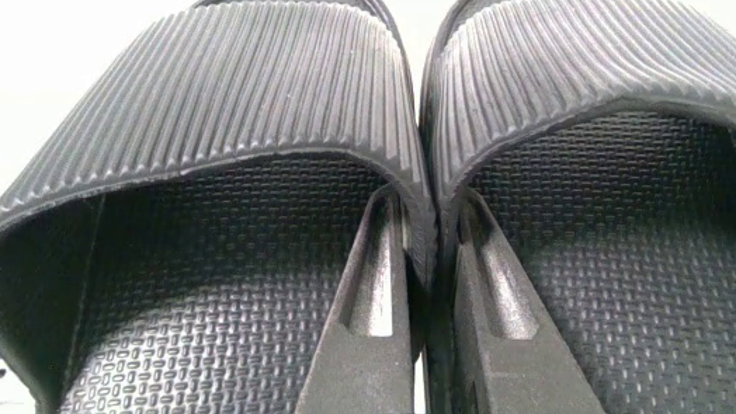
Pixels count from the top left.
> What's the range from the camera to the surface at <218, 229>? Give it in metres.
0.131
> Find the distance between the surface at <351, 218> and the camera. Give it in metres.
0.127
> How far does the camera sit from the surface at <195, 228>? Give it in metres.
0.131
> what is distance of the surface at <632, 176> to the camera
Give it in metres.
0.126
